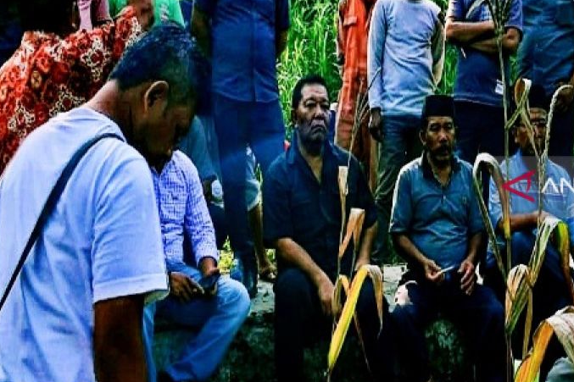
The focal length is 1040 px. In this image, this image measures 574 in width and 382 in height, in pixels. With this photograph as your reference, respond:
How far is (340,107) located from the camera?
20.3 ft

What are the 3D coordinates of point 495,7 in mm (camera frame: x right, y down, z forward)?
(355, -314, 1755)

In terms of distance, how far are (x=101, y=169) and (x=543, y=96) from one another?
4.20 metres

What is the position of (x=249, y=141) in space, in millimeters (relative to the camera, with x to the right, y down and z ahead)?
(-191, -258, 5375)

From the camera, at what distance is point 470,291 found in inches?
188

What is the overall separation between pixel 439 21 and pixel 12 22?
98.8 inches

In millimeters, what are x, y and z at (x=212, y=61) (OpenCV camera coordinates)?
(-381, -664, 5344)

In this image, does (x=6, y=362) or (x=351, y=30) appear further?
(x=351, y=30)

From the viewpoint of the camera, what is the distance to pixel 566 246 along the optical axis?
2057 millimetres

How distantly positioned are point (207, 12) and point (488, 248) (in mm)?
1869

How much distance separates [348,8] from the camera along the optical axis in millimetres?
6259

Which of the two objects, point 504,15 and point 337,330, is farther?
point 337,330

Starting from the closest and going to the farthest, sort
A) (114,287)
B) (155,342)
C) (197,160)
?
(114,287)
(155,342)
(197,160)

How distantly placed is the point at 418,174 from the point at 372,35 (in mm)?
1185

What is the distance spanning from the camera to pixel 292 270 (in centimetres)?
461

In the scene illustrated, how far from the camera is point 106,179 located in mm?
1686

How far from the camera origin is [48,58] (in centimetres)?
293

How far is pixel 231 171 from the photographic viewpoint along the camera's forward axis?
525cm

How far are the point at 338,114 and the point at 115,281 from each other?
15.3 ft

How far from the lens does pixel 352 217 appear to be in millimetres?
2694

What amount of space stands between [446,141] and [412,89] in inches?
34.4

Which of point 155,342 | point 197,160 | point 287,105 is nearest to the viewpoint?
point 155,342
